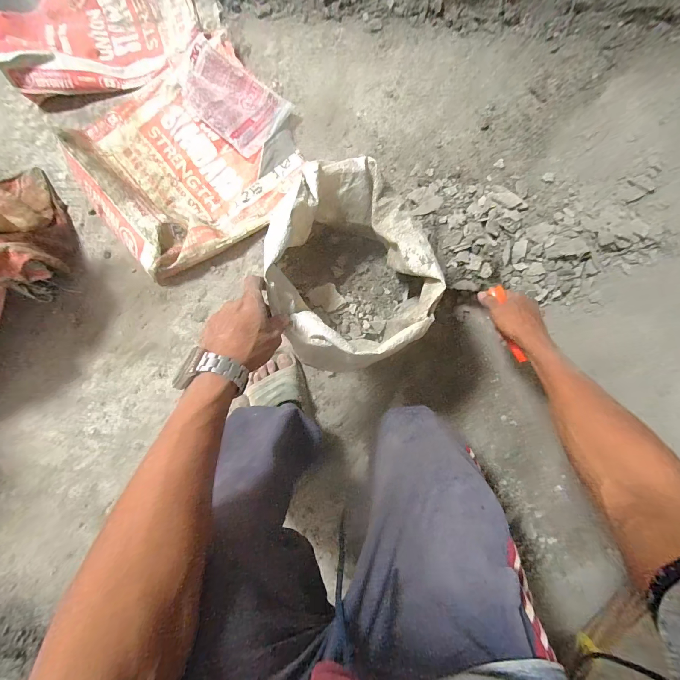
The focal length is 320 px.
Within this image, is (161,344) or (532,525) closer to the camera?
(532,525)

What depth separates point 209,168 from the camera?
0.743m

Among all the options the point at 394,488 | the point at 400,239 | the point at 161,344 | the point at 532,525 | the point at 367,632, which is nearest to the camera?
the point at 367,632

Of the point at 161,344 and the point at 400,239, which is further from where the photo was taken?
the point at 161,344

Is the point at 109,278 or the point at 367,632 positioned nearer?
the point at 367,632

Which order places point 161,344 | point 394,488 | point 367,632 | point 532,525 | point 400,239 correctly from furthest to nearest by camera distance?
point 161,344, point 532,525, point 400,239, point 394,488, point 367,632

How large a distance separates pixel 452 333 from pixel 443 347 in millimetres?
33

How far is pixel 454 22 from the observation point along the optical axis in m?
0.740

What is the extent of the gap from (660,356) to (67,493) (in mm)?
1336

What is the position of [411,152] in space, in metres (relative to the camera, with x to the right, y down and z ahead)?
(0.159, -0.418, 0.719)

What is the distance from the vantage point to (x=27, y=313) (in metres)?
0.680

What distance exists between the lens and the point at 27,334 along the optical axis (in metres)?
0.690

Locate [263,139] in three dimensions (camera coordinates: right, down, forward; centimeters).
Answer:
(-17.1, -44.7, 72.0)

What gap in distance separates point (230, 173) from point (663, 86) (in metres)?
0.976

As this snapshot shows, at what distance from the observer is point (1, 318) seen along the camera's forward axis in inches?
24.93

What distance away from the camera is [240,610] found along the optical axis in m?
0.291

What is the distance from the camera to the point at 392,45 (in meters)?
0.746

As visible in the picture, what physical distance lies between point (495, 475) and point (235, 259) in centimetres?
70.6

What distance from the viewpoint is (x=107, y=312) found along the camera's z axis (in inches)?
28.59

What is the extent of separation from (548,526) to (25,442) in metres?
1.080

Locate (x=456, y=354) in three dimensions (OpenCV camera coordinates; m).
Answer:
(0.240, 0.029, 0.664)

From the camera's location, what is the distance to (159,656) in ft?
0.609

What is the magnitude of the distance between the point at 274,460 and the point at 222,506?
10.5cm
